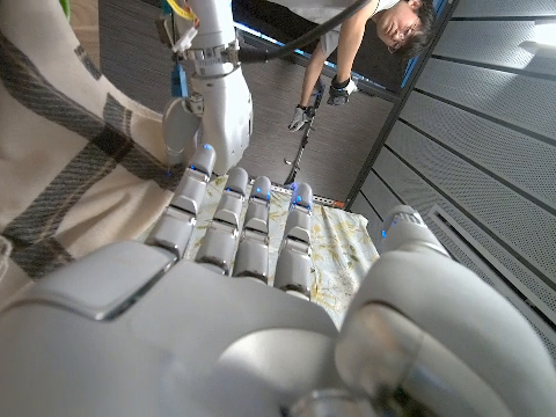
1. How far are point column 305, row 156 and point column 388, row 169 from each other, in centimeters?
As the crow flies, point column 305, row 156 to point column 388, row 169 is 63.1 cm.
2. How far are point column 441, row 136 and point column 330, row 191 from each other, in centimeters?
As the crow flies, point column 441, row 136 to point column 330, row 191 is 90.0 cm.
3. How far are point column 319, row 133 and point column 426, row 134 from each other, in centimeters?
As the crow flies, point column 319, row 133 to point column 426, row 134 is 70.9 cm.
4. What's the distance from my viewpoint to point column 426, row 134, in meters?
The range from the camera to point column 426, row 134 is 1.671 m.
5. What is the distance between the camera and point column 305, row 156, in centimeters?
In camera coordinates, point column 305, row 156 has a depth of 203.8 cm.
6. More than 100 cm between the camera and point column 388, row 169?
Yes.
